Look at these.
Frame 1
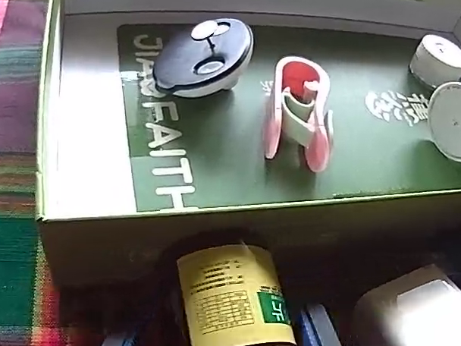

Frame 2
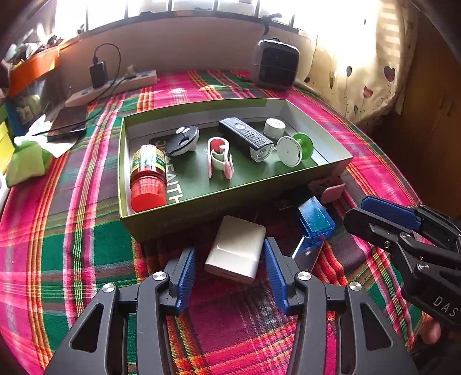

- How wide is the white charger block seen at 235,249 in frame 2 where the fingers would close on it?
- Close to 3 cm.
